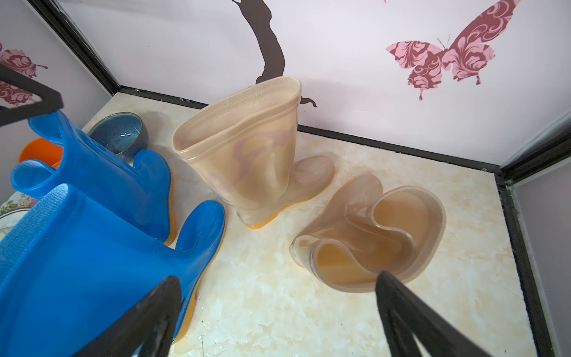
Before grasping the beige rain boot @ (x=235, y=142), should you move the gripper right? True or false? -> false
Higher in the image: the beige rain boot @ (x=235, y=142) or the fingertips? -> the beige rain boot @ (x=235, y=142)
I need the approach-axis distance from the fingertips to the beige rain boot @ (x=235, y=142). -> about 0.162 m
